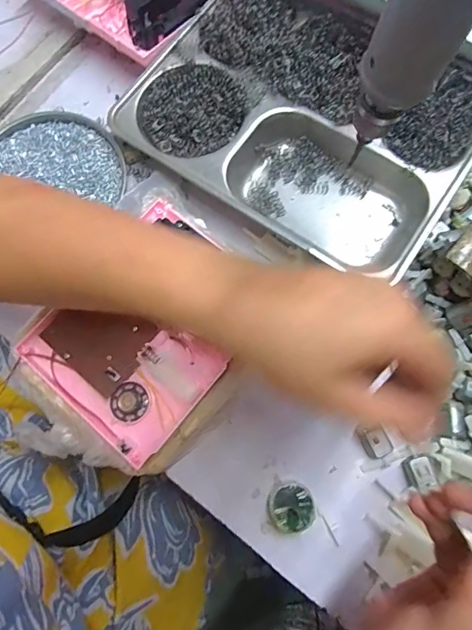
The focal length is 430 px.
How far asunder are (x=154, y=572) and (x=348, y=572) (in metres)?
0.173

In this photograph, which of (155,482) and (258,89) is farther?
(155,482)

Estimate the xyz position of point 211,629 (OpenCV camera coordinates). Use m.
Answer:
(-0.051, 0.637, 0.942)

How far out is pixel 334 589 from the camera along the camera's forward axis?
333 mm

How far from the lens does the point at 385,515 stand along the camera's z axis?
1.117 ft

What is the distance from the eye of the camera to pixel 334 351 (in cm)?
19.5

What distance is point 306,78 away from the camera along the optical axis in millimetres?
352

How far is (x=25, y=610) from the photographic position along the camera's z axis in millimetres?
241

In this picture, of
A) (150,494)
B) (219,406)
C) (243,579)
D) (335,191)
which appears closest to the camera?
(219,406)

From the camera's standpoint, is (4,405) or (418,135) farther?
(4,405)

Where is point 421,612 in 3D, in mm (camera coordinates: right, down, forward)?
(82, 131, 204)

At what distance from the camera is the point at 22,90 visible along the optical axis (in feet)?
1.318

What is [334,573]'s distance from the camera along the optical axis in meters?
0.333

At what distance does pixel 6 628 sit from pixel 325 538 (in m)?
0.213

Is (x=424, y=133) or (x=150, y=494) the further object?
(x=150, y=494)

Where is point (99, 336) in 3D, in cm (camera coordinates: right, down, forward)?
(-10.5, 1.5, 33.1)

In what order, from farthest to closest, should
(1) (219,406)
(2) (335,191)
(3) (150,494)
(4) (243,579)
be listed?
(4) (243,579), (3) (150,494), (2) (335,191), (1) (219,406)

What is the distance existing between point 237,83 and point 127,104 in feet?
0.324

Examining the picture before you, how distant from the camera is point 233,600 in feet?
3.143

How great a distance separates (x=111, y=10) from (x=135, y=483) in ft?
1.416

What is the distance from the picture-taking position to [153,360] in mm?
331

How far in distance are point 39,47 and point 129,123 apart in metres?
0.152

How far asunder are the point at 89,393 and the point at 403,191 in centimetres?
30.7
